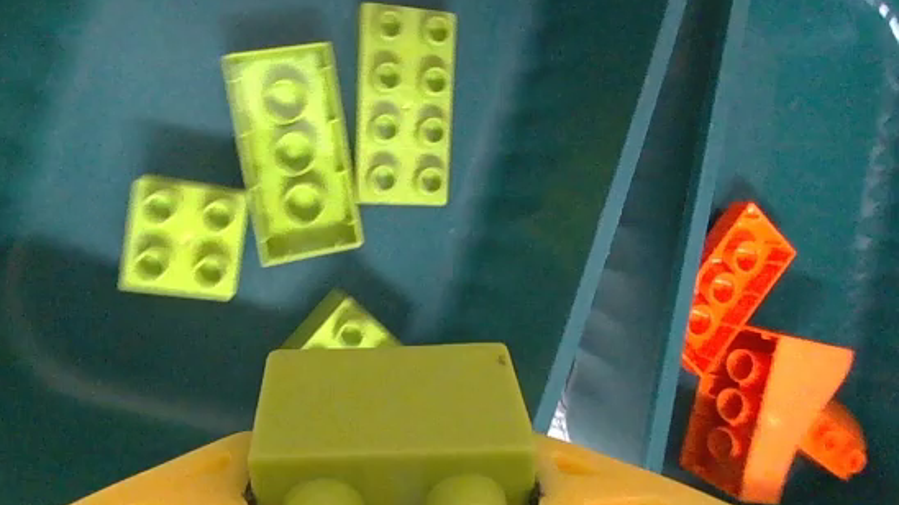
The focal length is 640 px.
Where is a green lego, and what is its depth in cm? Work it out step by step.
Location: (394, 456)
Endpoints: (251, 485), (537, 485)
Size in pixels = 537 - 251 = 286 px
Physical size: about 3.2 cm
Distance from the camera = focal length * physical size / size in pixels = 640 * 3.2 / 286 = 7.2 cm
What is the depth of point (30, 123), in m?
0.182
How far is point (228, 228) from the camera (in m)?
0.183
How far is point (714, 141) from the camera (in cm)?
17.8
